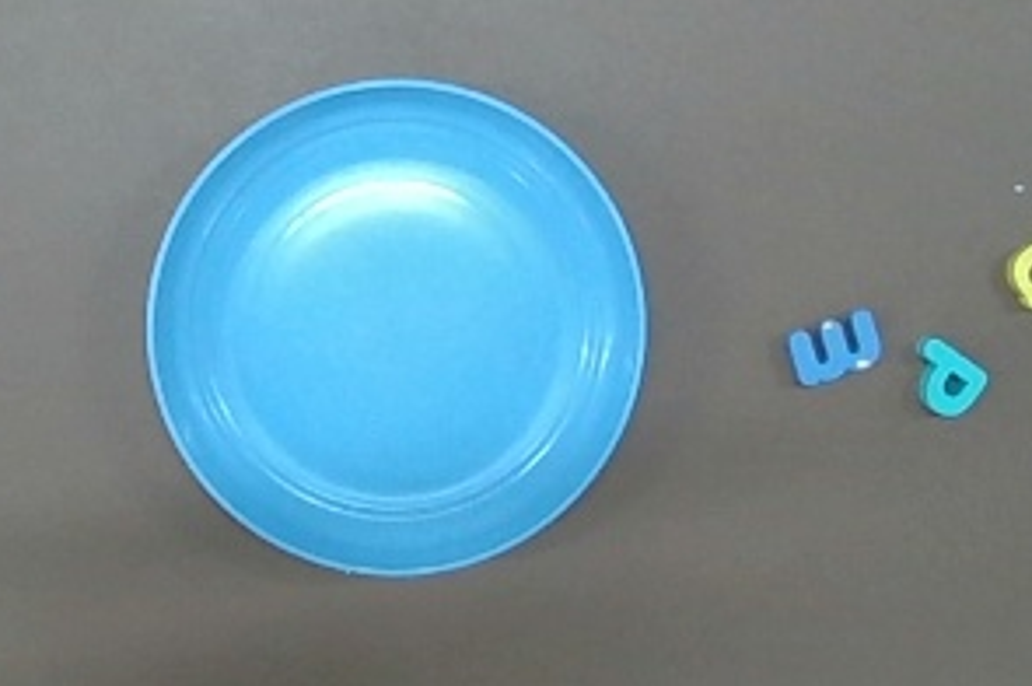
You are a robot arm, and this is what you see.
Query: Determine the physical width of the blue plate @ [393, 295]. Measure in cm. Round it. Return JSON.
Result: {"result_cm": 20}
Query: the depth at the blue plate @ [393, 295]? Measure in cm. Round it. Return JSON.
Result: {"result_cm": 55}
